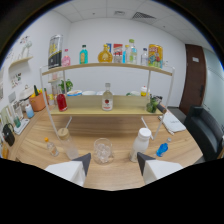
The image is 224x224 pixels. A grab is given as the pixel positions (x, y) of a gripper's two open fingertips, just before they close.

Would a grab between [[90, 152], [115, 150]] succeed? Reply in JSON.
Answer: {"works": true}

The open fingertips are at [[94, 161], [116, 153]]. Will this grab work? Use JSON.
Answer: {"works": false, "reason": "slips"}

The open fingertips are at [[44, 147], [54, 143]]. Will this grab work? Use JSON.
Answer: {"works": true}

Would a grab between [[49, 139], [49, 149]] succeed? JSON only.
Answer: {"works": true}

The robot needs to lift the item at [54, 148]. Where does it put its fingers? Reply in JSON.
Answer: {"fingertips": [[44, 146], [53, 142]]}

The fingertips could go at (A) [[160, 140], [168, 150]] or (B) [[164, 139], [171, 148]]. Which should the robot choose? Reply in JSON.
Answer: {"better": "B", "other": "blocked"}

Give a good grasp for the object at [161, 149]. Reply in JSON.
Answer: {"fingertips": [[163, 141], [169, 145]]}

